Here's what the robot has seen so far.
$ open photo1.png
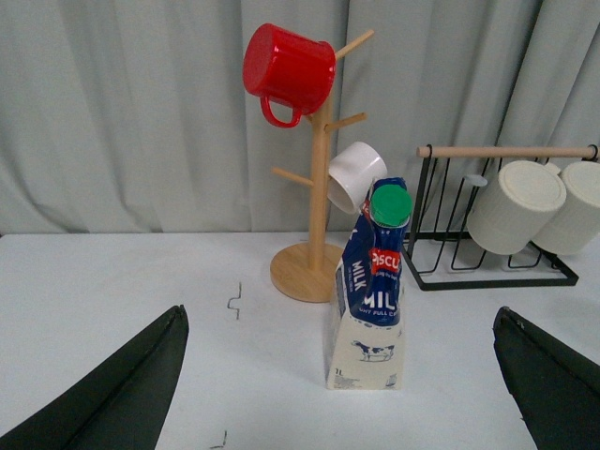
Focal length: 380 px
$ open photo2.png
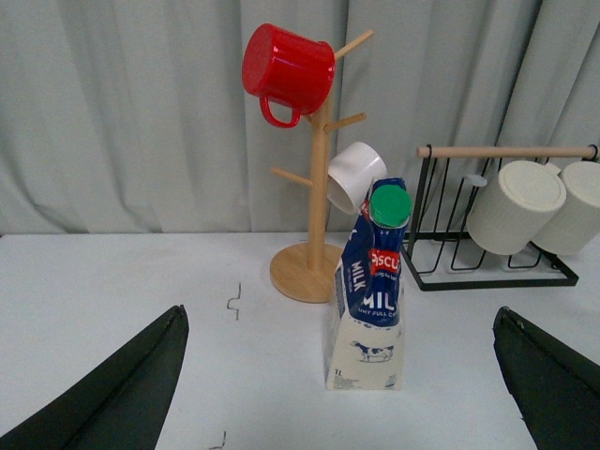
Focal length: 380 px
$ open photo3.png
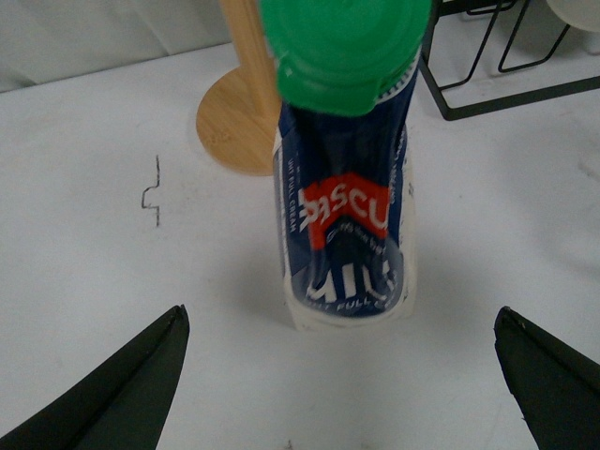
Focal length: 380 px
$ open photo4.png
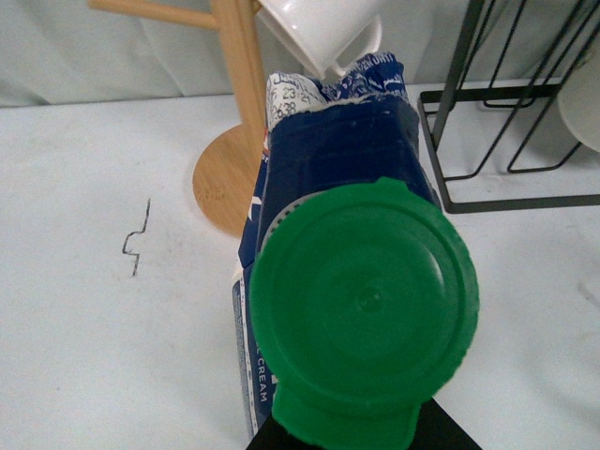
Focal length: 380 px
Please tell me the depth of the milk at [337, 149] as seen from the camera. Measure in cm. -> around 7.3 cm
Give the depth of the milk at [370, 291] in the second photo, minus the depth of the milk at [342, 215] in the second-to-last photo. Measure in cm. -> 19.4 cm
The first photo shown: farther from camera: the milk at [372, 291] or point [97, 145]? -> point [97, 145]
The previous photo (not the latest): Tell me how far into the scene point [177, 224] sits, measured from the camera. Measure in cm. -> around 29.2 cm
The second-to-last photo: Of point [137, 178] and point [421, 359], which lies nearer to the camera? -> point [421, 359]
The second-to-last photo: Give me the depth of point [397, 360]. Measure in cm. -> around 22.6 cm
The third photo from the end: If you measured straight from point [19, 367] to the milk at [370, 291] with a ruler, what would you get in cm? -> around 37.4 cm
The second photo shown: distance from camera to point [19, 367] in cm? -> around 38.8 cm
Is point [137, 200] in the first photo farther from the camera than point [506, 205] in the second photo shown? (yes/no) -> yes
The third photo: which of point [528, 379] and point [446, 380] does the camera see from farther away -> point [446, 380]
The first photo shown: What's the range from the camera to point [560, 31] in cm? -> around 44.9 cm
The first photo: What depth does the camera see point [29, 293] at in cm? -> around 49.0 cm
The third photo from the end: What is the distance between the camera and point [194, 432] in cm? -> around 33.2 cm
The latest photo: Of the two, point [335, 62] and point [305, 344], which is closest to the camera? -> point [305, 344]
